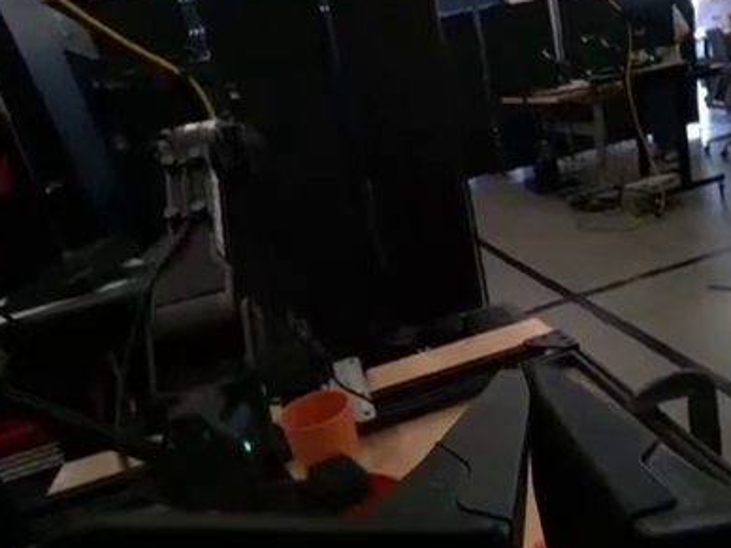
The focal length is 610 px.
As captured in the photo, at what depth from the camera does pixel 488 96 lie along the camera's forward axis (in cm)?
553.6

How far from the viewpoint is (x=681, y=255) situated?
340.4cm

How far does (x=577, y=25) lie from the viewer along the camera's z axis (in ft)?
16.106

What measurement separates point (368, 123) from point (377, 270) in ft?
2.155

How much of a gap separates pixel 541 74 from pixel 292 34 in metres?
3.374

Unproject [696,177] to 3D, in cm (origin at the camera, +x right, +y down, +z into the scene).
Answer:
(260.4, -76.5, 450.5)

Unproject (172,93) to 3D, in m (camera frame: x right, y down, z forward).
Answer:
(-0.406, -0.388, 1.401)

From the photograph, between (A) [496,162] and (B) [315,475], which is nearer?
(B) [315,475]

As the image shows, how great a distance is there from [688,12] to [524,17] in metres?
1.409

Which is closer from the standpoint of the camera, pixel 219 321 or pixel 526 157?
pixel 219 321

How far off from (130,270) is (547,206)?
4.442 metres

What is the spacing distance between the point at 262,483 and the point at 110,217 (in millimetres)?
843

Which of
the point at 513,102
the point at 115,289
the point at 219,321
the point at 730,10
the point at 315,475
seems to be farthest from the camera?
the point at 513,102

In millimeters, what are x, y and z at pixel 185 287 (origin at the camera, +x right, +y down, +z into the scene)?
(-134, 10, 493)

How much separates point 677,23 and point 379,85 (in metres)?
3.087

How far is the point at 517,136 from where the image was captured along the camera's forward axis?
5640 mm

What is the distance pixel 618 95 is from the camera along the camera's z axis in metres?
4.507

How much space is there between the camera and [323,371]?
2.553ft

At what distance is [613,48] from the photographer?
4593mm

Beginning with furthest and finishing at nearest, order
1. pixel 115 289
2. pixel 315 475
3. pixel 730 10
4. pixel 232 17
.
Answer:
pixel 730 10, pixel 232 17, pixel 115 289, pixel 315 475

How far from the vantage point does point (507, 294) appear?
349.4 centimetres

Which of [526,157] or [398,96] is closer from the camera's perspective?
[398,96]

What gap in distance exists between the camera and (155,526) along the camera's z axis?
38 millimetres
